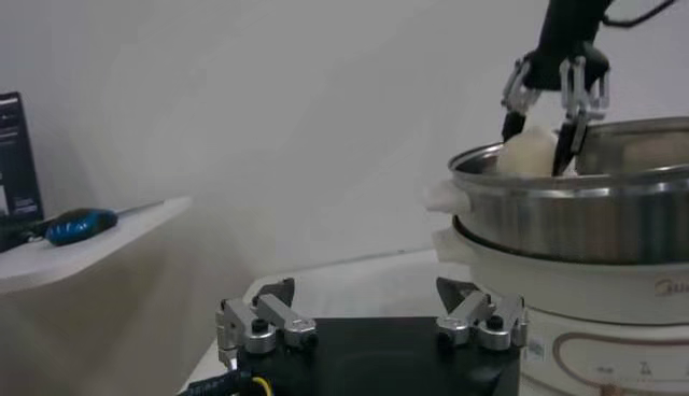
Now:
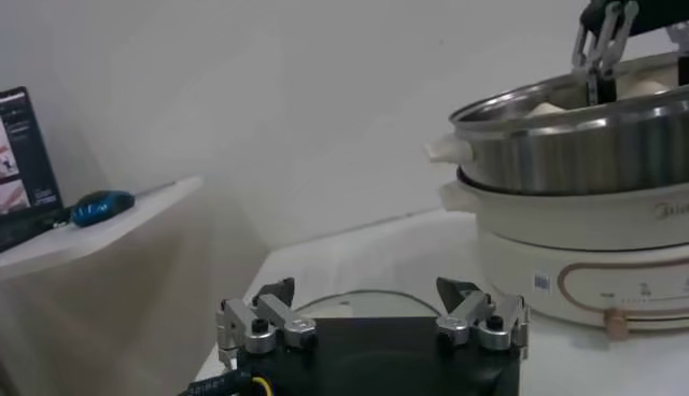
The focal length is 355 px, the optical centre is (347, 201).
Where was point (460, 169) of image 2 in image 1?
[456, 218]
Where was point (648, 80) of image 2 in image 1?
[647, 143]
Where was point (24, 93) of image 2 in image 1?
[17, 98]
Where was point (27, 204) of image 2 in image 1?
[6, 212]
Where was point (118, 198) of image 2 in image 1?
[101, 217]
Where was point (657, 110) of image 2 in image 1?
[661, 185]
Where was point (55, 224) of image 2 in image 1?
[31, 238]
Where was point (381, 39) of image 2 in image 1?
[385, 76]
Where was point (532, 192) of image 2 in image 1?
[530, 253]
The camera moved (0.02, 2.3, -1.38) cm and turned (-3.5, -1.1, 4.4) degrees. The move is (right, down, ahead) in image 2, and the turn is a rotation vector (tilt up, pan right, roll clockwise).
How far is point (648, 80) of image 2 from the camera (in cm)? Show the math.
Match in image 1: (647, 143)
Lens distortion: small
With the camera's turn undone = (647, 143) rotated by (3.5, 1.1, -4.4) degrees = (657, 95)
Disparity in y = 95 - 80 = 15 px
Pixels from centre = 95 - 201 = -106 px
Depth = (focal length * move down - pixels from centre * move ahead) / disparity = (355 * 2.3 - (-106) * (-1.38)) / 15 = (816.5 - 146.28) / 15 = 670.22 / 15 = 44.7 cm
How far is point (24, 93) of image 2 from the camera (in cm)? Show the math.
Match in image 1: (17, 98)
Lens distortion: small
With the camera's turn undone = (17, 98) rotated by (3.5, 1.1, -4.4) degrees = (16, 102)
Disparity in y = 102 - 93 = 9 px, too small to triangulate
Estimated depth: about 67.8 cm
